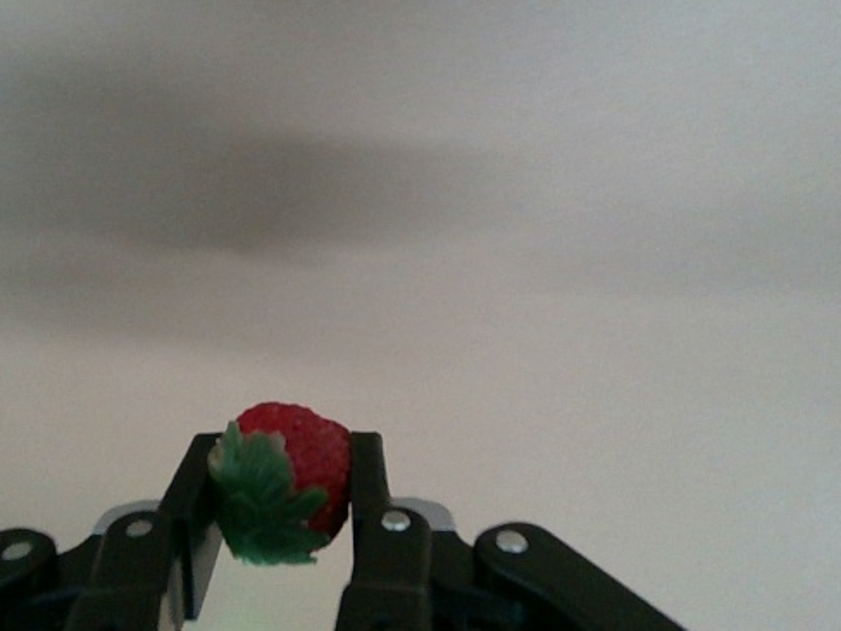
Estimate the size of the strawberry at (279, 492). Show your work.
Actual span ≈ 3.0 cm
Edge pixels: (279, 404), (279, 562)
Span in the image = 562 - 404 = 158 px
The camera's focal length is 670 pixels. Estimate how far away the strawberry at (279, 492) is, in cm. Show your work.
Depth = focal length × actual span / span in the image = 670 × 3.0 / 158 = 12.7 cm
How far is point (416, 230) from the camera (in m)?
0.262
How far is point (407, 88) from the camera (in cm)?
23.3
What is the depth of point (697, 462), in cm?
31.1
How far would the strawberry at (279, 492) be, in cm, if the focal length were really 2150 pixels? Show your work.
Depth = focal length × actual span / span in the image = 2150 × 3.0 / 158 = 40.8 cm
